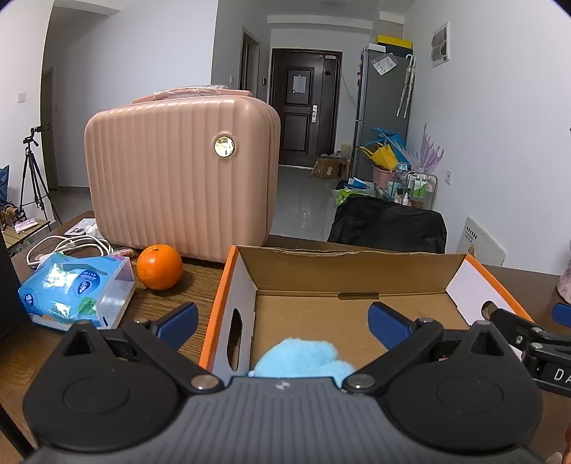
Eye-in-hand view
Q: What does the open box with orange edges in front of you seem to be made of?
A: It seems to be made of cardboard.
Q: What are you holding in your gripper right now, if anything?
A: You don't appear to be holding anything, as your jaws are open with nothing gripped between them.
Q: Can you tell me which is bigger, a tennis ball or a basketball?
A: A basketball.
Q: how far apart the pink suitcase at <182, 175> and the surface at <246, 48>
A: 3688 mm
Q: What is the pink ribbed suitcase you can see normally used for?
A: It is normally used for carrying clothes and belongings when travelling.
